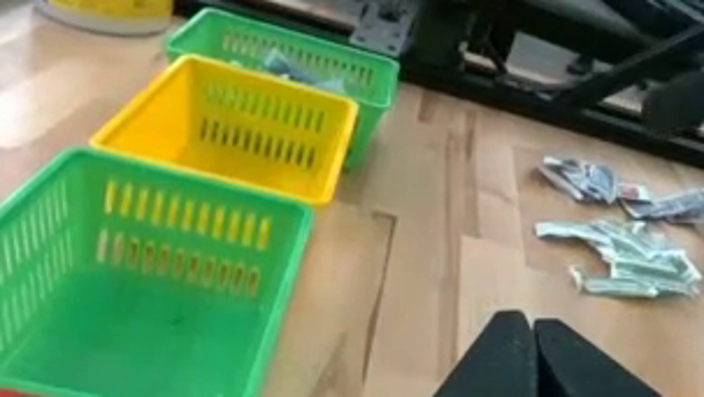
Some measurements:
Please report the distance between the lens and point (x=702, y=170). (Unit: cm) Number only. 72.0
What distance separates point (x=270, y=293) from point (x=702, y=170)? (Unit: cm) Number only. 53.3
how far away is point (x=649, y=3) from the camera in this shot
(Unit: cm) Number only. 97.9
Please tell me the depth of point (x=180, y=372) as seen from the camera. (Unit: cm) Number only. 33.6
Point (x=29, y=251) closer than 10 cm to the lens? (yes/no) No
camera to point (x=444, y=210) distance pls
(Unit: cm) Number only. 52.7
